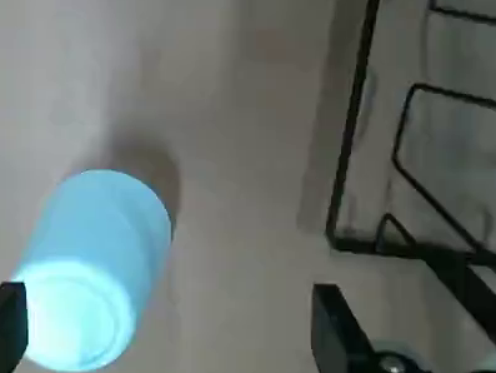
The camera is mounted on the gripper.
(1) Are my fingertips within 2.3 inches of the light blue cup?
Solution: yep
